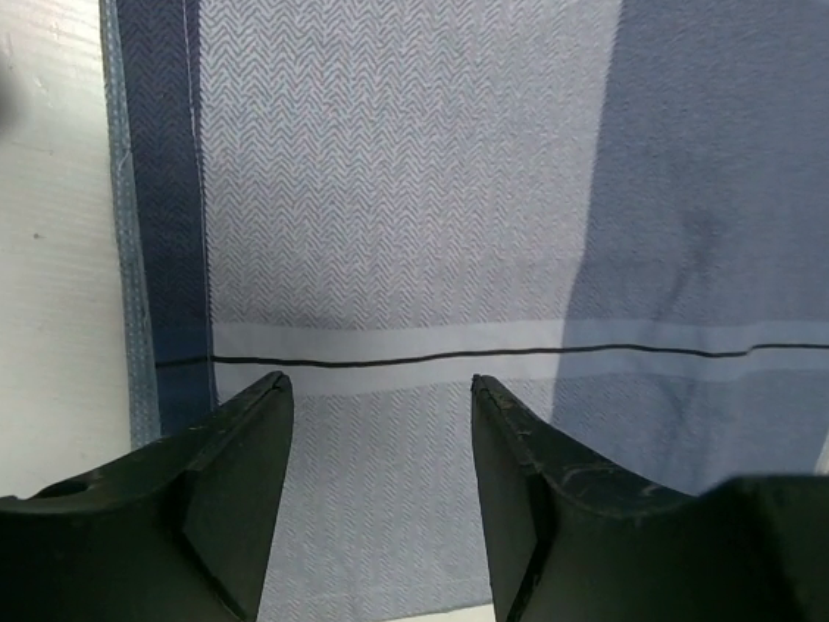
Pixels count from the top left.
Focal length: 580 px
[request] Give the horizontal offset in the image from the fingertips to the cloth near (582, 184). Reply in plain English.
[reply] The sideways correction needed to align the end effector with the cloth near (582, 184) is 8.0 cm right.
[request] how far ahead of the gripper tips is the cloth near (582, 184) along its axis
Reply in plain English.
[reply] Along the gripper's pointing direction, the cloth near (582, 184) lies ahead of the fingertips by 11.6 cm.
